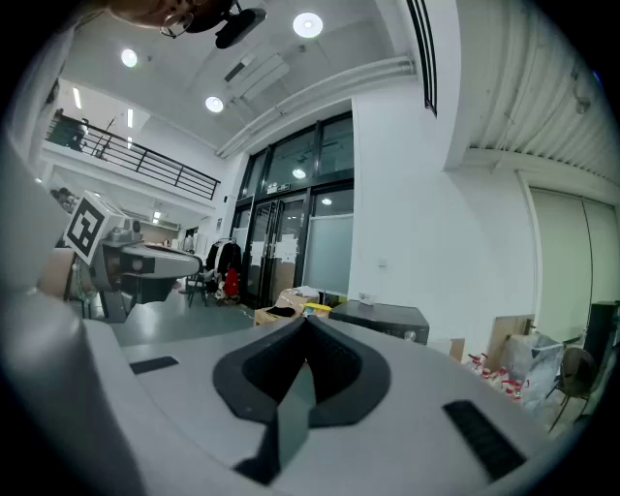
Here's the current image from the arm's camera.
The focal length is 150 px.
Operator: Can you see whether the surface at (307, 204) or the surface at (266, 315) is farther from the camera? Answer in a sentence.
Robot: It's the surface at (307, 204).
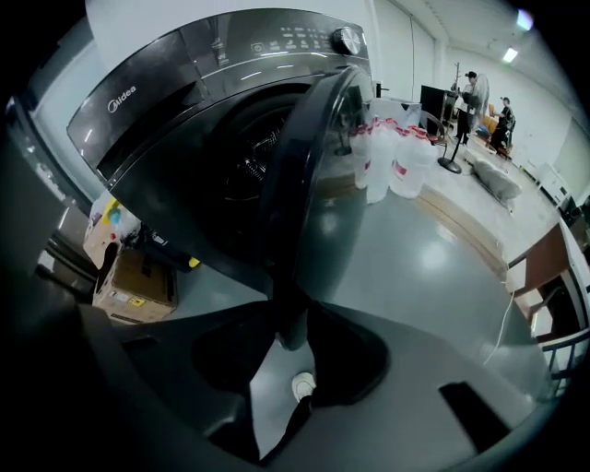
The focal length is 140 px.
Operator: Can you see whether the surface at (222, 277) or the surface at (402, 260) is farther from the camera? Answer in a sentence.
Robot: It's the surface at (222, 277).
